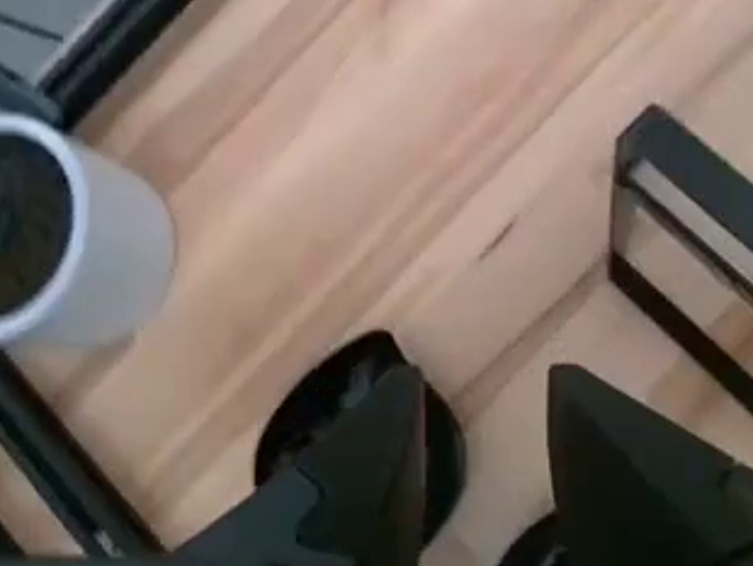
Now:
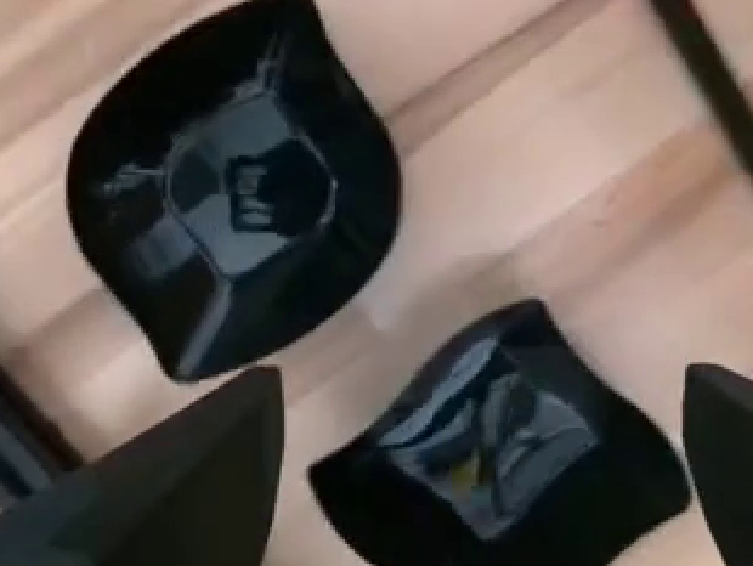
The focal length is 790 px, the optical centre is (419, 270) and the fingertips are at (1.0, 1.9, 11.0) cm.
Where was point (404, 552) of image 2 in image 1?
out of view
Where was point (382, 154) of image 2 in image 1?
[449, 427]
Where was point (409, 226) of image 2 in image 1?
[479, 476]
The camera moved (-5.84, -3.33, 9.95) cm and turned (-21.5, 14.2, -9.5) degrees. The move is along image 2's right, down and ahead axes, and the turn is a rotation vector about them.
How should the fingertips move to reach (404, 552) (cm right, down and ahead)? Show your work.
Match in image 1: out of view, so can't triangulate
Estimated depth ~ 23.6 cm
Right of the camera = (x - centre x) * depth / focal length = (404 - 419) * 23.6 / 790 = -0.4 cm
Down from the camera = (y - centre y) * depth / focal length = (552 - 270) * 23.6 / 790 = 8.4 cm
Offset = (right, down, depth) - fingertips = (-0.4, 8.4, 23.6) - (1.0, 1.9, 11.0) = (-1.4, 6.5, 12.6) cm
Between the fingers? no
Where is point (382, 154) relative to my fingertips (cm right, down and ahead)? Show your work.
Match in image 1: (449, 427)
Lens distortion: small
With the camera's turn undone = (449, 427) rotated by (21.5, -14.2, 9.5) degrees = (248, 113)
Shift in x = 248 - 382 = -134 px
Pixels from centre = 248 - 419 = -171 px
Depth = (focal length * move right - pixels from centre * move ahead) / shift = (790 * (-5.84) - (-171) * 9.95) / (-134) = (-4613.6 - (-1701.45)) / (-134) = -2912.15 / (-134) = 21.7 cm
Right of the camera = (x - centre x) * depth / focal length = (382 - 419) * 21.7 / 790 = -1.0 cm
Down from the camera = (y - centre y) * depth / focal length = (154 - 270) * 21.7 / 790 = -3.2 cm
Offset = (right, down, depth) - fingertips = (-1.0, -3.2, 21.7) - (1.0, 1.9, 11.0) = (-2.0, -5.1, 10.7) cm
Between the fingers? no
